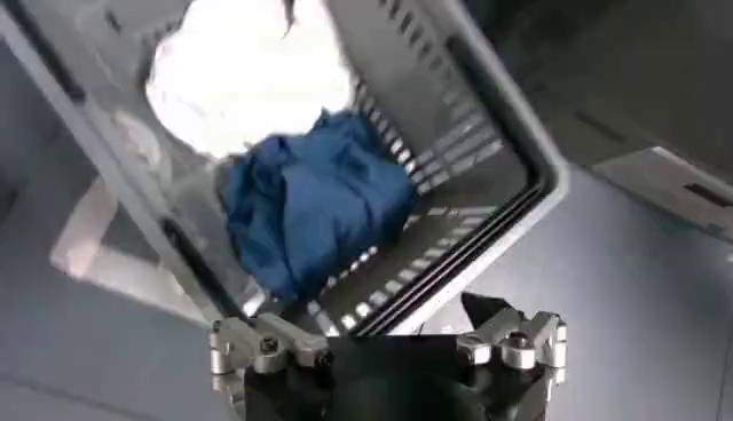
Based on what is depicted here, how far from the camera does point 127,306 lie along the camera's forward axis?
0.918ft

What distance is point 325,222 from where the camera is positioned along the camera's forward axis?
0.260 metres

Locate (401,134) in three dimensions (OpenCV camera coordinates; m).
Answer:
(0.030, -0.060, 0.298)

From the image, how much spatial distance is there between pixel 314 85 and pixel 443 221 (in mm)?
144

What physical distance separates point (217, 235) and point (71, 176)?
12.3cm

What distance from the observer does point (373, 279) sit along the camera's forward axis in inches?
10.17

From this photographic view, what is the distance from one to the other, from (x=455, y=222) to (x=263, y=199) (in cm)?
13.6

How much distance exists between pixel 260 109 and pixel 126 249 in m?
0.149

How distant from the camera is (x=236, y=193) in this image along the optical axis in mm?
286

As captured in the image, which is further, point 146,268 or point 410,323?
point 146,268

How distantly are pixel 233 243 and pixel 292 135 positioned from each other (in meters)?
0.094

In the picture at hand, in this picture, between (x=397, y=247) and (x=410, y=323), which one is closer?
(x=410, y=323)

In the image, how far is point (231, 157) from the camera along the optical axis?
0.301 metres

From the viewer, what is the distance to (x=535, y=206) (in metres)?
0.216

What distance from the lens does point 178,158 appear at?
0.291 meters

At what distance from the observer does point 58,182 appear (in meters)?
0.287

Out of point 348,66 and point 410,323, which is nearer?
point 410,323

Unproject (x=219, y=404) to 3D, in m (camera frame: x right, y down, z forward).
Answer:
(-0.109, 0.145, 0.282)

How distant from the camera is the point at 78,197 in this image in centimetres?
28.8

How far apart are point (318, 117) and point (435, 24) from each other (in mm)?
116

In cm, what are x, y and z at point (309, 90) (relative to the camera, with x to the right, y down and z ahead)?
(-4.2, -9.3, 29.2)
